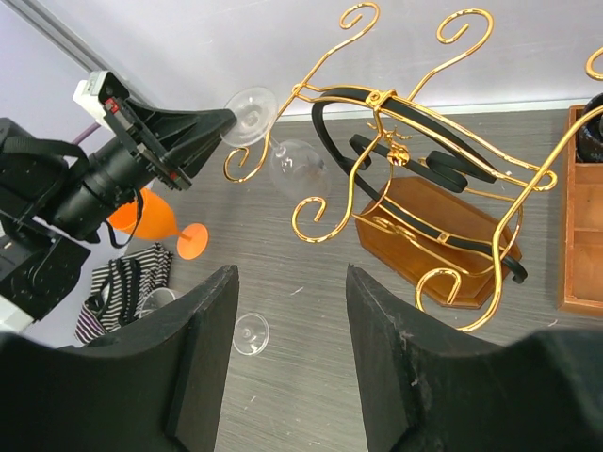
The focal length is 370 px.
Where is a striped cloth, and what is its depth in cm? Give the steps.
Position in the image: (123, 283)
Endpoints: (81, 310), (171, 266)
Size in the image = √((171 − 81)² + (310 − 266)²) = 100 px
Physical size ≈ 20.7 cm
Distance = focal length × physical size ÷ size in the image = 370 × 20.7 ÷ 100 = 76.6 cm
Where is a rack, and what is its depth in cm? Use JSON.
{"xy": [405, 160], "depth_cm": 36.4}
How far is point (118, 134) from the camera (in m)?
0.361
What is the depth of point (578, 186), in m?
0.470
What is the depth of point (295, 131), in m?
0.720
